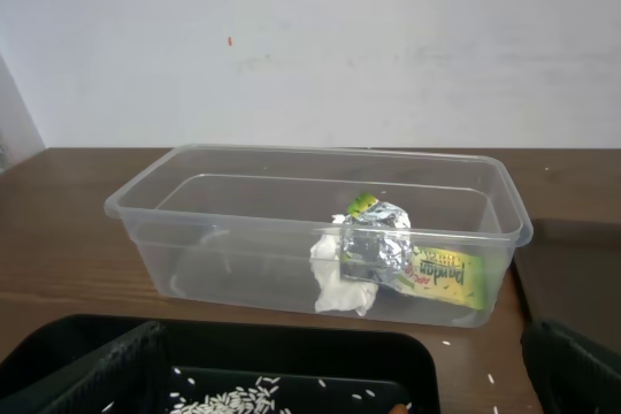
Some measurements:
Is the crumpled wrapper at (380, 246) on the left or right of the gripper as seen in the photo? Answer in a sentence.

Compared with the jaws, the crumpled wrapper at (380, 246) is off to the right.

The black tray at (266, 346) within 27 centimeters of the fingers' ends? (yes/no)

yes

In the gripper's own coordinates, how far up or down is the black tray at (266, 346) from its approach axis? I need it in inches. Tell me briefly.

It's 5.2 inches down in the gripper's frame.

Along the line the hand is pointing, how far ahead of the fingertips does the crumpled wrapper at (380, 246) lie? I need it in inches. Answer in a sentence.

Along where the gripper points, the separation between its tips and the crumpled wrapper at (380, 246) is 6.2 inches.

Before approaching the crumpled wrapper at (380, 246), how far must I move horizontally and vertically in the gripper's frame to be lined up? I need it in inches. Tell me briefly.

Shift 0.9 inches right and 2.8 inches down.

